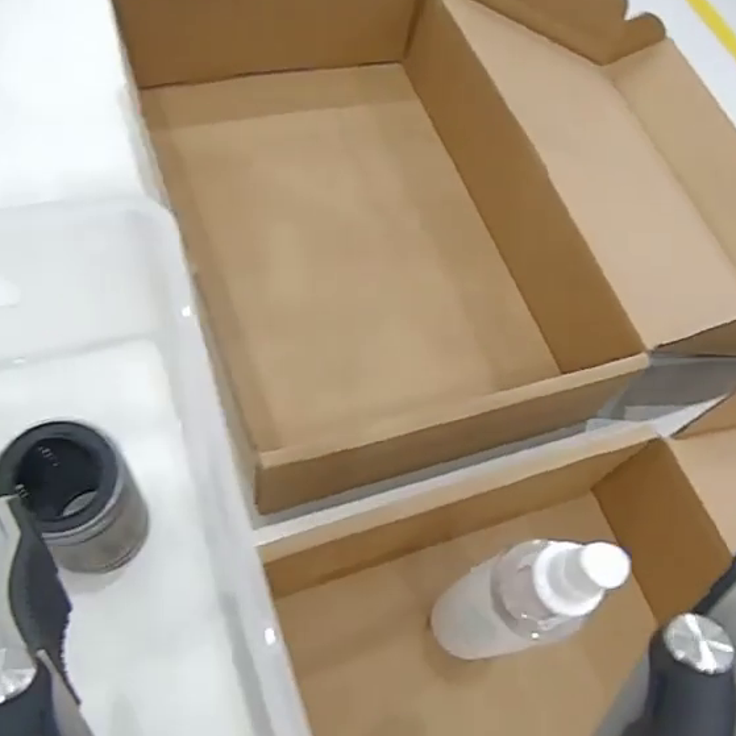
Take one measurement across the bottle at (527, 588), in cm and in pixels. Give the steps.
Real size ≈ 4.0 cm
Opposite edges: (513, 546), (546, 644)
Size in the image = √((546 - 513)² + (644 - 546)²) = 103 px
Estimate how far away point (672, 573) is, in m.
0.320
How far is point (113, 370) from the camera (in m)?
0.341
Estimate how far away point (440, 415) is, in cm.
28.9
